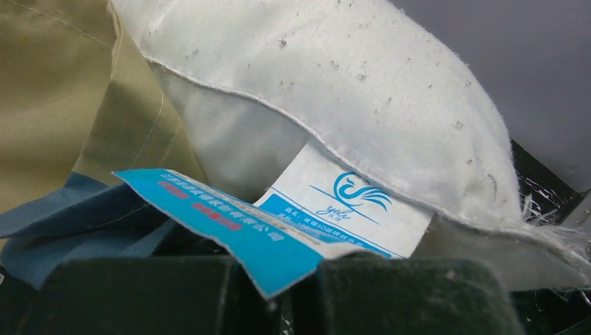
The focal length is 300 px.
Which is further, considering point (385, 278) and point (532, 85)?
point (532, 85)

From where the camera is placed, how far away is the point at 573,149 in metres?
0.501

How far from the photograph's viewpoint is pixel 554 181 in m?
0.486

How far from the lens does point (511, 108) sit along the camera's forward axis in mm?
549

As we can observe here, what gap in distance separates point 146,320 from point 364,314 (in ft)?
0.071

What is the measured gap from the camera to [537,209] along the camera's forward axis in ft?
1.446

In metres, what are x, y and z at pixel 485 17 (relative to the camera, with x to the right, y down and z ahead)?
(0.351, -0.274, 0.534)

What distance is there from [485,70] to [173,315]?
68.8 centimetres

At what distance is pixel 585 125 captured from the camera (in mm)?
479

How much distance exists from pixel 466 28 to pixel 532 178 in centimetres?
29.9

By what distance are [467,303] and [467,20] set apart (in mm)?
682

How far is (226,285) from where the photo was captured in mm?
33

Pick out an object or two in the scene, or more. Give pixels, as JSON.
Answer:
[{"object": "blue label", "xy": [223, 223]}]

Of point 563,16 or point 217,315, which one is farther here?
point 563,16

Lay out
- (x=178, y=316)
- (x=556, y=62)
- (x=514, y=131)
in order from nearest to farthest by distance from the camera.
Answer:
(x=178, y=316), (x=556, y=62), (x=514, y=131)

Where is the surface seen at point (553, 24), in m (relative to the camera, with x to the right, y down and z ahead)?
(0.411, -0.229, 0.465)

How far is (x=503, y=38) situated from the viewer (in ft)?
1.715

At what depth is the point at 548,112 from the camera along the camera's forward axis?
1.671 ft
